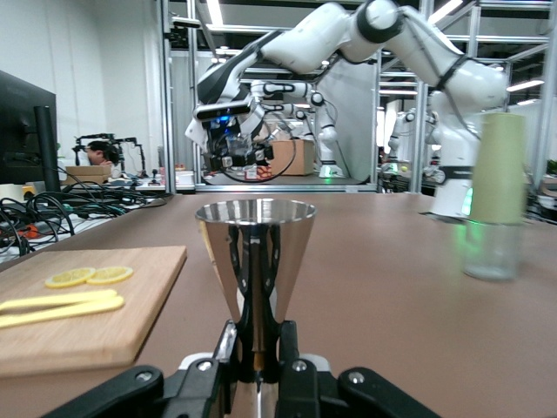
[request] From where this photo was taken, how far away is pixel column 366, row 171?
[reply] 240.8 centimeters or so.
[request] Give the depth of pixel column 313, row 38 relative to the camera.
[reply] About 73.8 centimeters from the camera.
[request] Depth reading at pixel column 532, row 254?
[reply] Approximately 60.5 centimeters.
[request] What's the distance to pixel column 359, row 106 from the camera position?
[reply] I'd say 260.5 centimeters.
